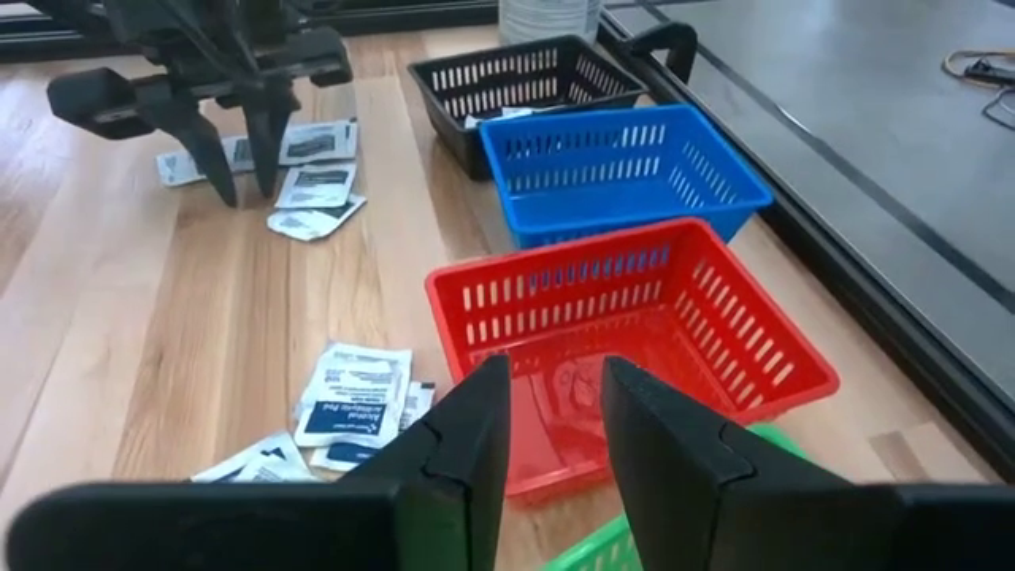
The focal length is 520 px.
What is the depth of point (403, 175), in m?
0.392
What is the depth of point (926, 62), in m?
2.397
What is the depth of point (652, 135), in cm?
36.4
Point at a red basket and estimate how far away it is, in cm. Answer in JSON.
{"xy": [643, 294], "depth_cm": 29.4}
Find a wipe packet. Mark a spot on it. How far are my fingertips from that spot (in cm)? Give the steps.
Where the fingertips would meet: pixel (558, 373), depth ≈ 10.9 cm
Wipe packet: pixel (354, 395), depth ≈ 25.7 cm
Forward = object depth − fingertip depth = 25.7 − 10.9 = 14.8 cm
Right of the fingertips ≈ -8.7 cm
Down from the fingertips ≈ 3.7 cm
Total distance = √(forward² + right² + down²) = √(14.8² + (-8.7)² + 3.7²) = 17.6 cm
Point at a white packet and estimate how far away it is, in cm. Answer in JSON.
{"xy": [340, 457], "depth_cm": 23.7}
